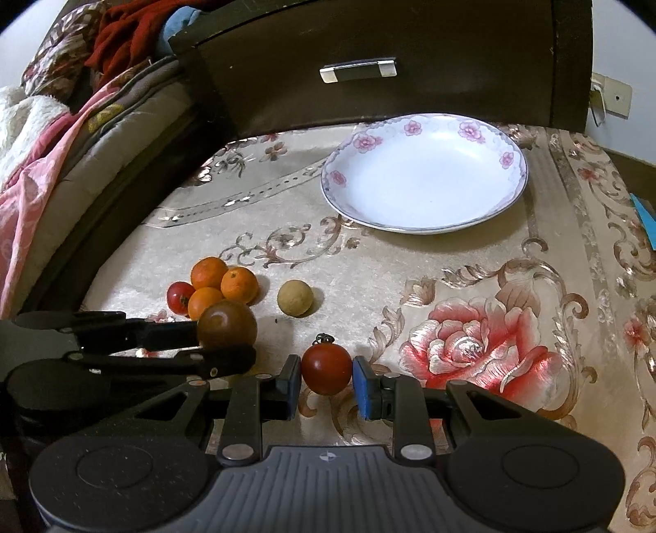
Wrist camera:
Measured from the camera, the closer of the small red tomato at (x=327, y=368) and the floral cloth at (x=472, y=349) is the small red tomato.
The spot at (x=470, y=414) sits 7 centimetres from the camera.
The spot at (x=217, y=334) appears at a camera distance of 18 centimetres.
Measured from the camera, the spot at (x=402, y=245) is 23 centimetres away.
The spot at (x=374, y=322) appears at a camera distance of 20 centimetres.
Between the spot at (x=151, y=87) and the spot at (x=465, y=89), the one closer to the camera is the spot at (x=465, y=89).
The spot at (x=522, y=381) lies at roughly 14 centimetres from the camera.
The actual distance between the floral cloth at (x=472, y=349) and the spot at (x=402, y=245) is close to 10 centimetres.
